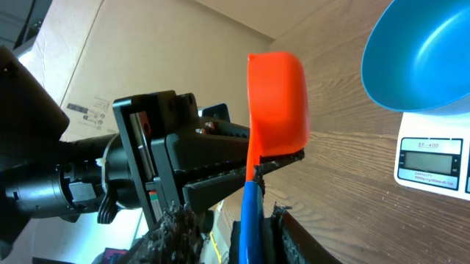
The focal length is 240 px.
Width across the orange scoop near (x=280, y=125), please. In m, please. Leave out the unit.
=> 0.030
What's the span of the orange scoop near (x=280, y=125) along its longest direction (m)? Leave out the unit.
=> 0.055
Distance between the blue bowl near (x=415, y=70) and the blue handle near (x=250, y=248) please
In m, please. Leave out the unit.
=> 0.346
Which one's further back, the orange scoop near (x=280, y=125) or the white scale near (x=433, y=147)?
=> white scale
